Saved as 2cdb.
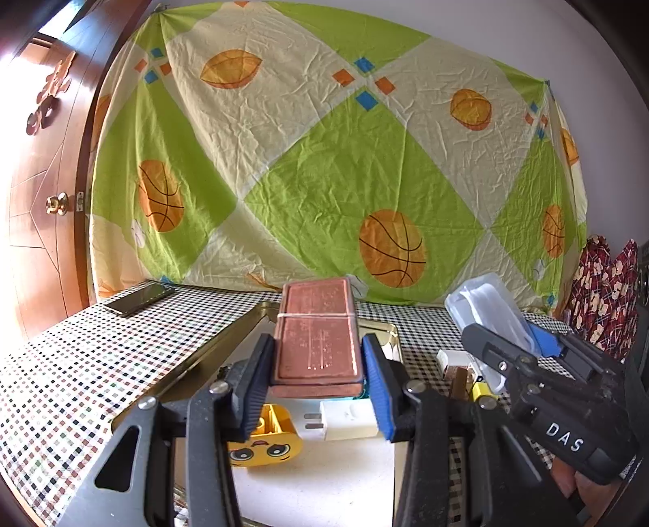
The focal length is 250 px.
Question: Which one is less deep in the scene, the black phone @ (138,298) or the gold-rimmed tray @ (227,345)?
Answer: the gold-rimmed tray

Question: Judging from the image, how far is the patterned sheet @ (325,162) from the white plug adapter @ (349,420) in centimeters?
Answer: 42.0cm

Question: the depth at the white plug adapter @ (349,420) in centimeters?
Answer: 18.2cm

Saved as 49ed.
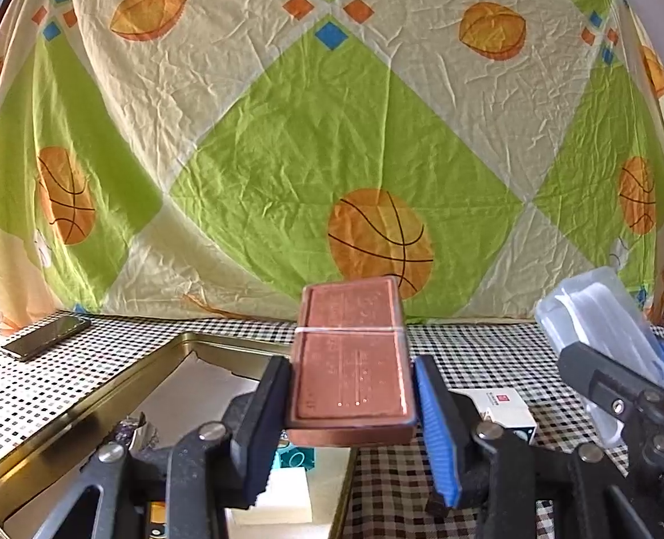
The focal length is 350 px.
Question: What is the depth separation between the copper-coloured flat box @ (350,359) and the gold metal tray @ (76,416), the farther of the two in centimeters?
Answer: 7.0cm

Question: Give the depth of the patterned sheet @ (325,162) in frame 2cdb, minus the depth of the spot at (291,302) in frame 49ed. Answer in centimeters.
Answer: -8.5cm

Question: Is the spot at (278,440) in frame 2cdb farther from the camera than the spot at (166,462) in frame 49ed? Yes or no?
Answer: yes

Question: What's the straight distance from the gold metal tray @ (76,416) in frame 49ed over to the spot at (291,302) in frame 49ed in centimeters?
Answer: 35.9cm

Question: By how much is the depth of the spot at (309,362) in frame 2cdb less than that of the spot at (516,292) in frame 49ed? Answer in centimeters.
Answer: 40.3cm

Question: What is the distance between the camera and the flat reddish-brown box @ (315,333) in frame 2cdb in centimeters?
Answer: 12.1cm

